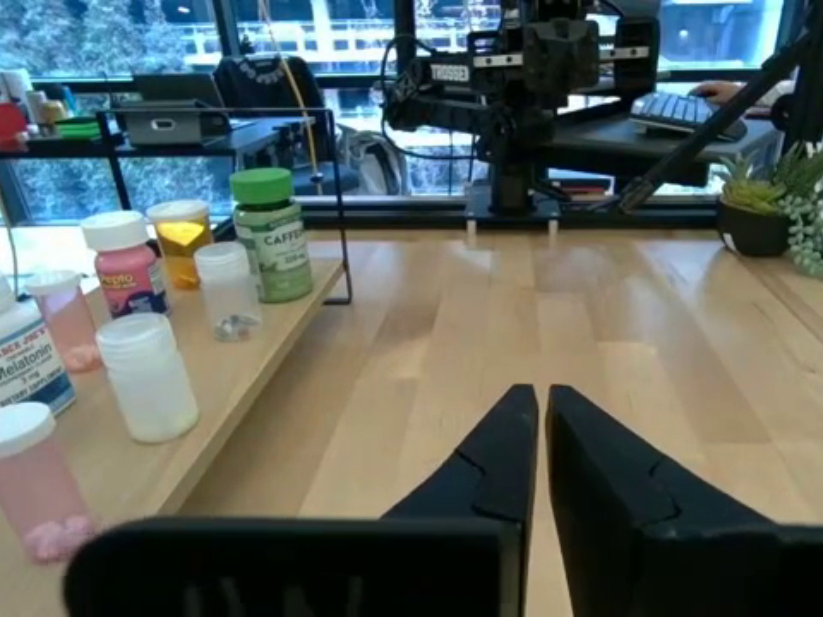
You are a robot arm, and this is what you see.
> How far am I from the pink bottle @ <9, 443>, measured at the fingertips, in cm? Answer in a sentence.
Distance from the claw tips to the pink bottle @ <9, 443> is estimated at 21.8 centimeters.
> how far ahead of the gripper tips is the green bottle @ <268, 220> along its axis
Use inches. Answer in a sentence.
Counting only the direction the gripper points, the green bottle @ <268, 220> is ahead of the jaw tips by 12.9 inches.
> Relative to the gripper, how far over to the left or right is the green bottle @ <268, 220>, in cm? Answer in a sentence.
Seen from the wrist camera, the green bottle @ <268, 220> is offset from the fingertips by 18.3 centimeters left.
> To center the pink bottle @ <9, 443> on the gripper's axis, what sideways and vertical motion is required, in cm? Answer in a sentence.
To center the pink bottle @ <9, 443> on the tool axis, the gripper moves 19.3 centimeters left and 6.1 centimeters down.
